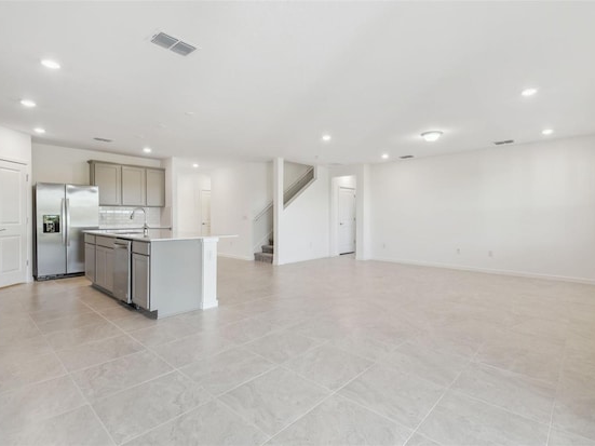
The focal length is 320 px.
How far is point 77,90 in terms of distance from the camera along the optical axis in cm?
367

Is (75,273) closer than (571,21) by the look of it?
No

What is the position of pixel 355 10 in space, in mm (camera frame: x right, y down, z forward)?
(405, -1459, 2173)

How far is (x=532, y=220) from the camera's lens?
230 inches

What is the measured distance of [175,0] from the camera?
2133 millimetres

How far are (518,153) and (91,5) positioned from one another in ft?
22.4

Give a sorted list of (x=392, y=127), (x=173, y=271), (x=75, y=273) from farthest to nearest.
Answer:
(x=75, y=273), (x=392, y=127), (x=173, y=271)

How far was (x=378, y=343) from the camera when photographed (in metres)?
2.88

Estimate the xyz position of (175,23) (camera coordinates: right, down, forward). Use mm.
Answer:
(-886, -1461, 2390)

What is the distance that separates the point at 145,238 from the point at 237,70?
7.00 ft

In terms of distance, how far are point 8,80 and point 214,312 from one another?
10.7 feet

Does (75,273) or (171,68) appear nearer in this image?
(171,68)

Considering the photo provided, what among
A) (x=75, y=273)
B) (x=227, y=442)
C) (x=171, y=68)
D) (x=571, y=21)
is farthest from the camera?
(x=75, y=273)

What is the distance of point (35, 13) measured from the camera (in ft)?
7.67

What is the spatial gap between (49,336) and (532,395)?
160 inches

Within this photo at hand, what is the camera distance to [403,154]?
7.21 metres

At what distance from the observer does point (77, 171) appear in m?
6.85

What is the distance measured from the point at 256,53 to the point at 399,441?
2.97 meters

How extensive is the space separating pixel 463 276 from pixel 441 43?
4.75m

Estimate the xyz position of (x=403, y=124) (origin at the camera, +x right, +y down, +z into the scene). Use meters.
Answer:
(1.63, -1.50, 4.81)

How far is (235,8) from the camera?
219cm

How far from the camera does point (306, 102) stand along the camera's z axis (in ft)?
12.8

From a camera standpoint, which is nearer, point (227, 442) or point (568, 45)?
point (227, 442)
